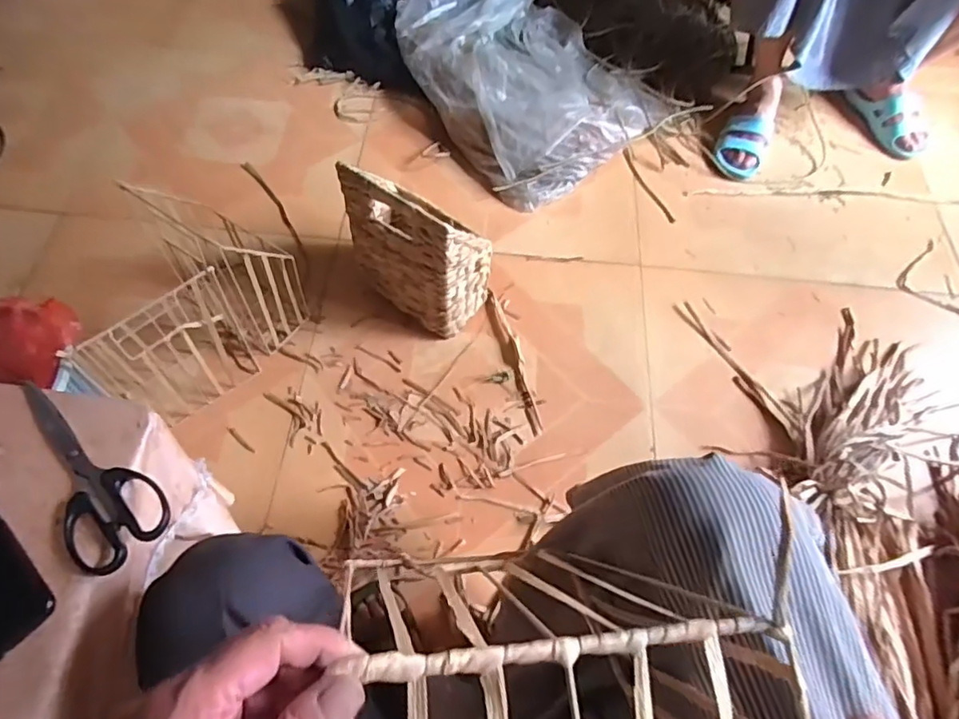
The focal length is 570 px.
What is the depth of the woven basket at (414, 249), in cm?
93.9
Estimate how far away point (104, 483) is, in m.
0.456
